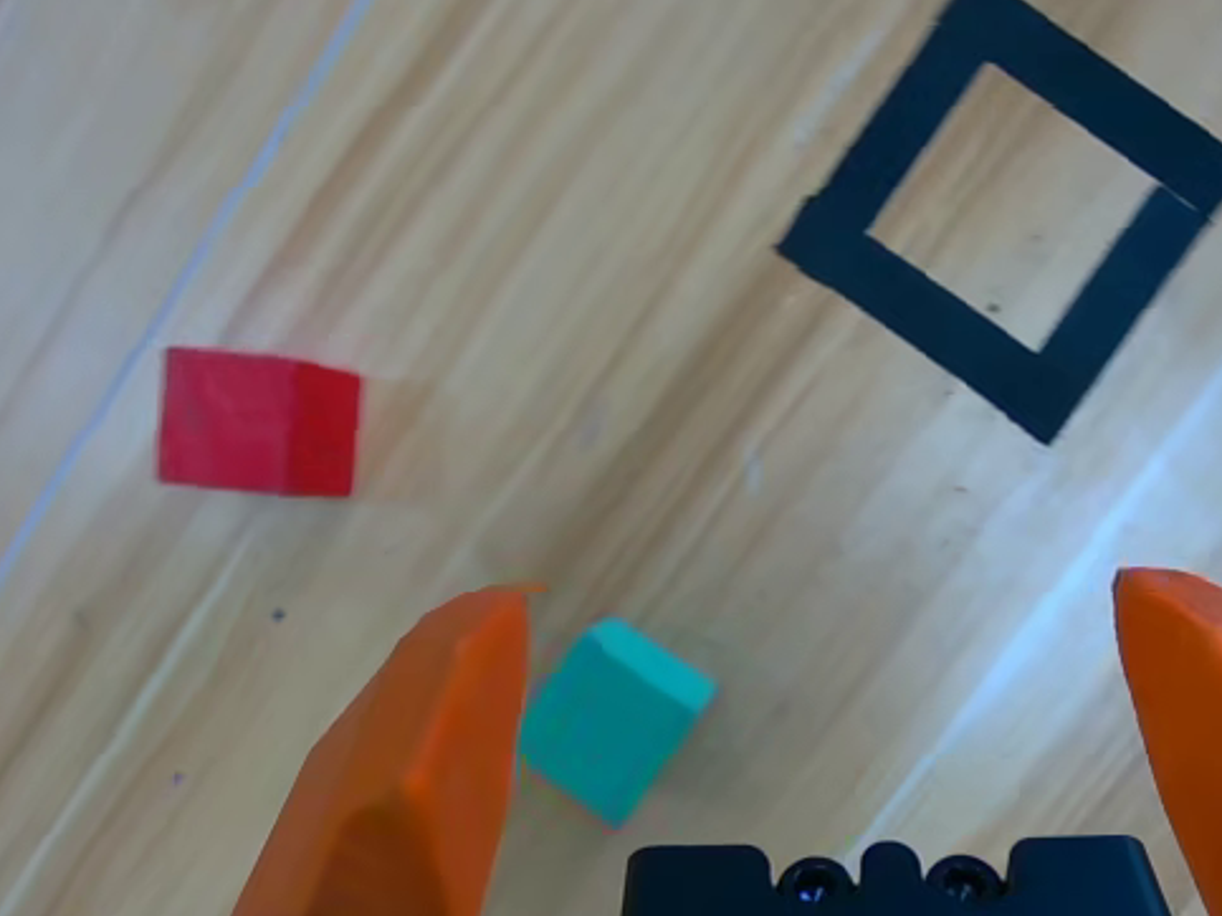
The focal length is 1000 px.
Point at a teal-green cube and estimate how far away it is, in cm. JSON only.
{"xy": [608, 717], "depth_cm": 27.6}
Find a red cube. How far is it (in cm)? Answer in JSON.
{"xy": [254, 423], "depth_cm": 28.4}
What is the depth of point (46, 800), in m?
0.34
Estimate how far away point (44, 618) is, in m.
0.33
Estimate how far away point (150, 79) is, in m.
0.32
